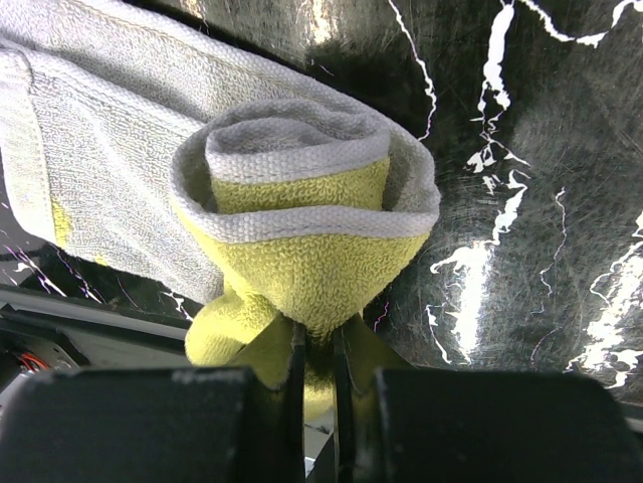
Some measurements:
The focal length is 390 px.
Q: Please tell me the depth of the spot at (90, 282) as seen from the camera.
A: 25.7 centimetres
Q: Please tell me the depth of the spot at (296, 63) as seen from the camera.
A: 12.1 centimetres
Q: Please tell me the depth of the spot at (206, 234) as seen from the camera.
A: 9.7 centimetres
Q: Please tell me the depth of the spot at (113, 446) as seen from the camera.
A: 3.0 centimetres
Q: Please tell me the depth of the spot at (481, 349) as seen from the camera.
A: 18.2 centimetres
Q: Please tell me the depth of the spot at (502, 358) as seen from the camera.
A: 18.2 centimetres
